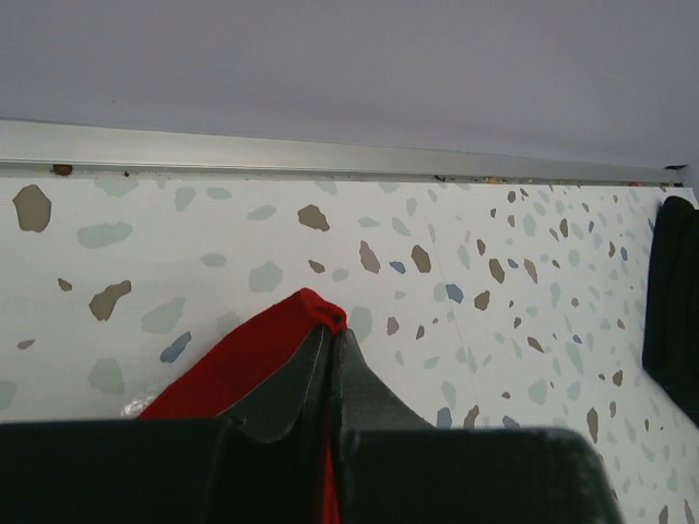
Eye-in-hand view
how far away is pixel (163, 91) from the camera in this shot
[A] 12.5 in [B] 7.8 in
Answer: B
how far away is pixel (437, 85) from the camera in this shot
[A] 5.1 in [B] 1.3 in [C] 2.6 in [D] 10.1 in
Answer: D
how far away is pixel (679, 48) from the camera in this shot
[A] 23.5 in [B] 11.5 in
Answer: B
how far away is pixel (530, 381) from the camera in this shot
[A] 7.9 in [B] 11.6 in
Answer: B
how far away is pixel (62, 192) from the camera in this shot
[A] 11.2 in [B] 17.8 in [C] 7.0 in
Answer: C
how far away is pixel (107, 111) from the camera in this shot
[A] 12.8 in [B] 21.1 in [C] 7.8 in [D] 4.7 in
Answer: C
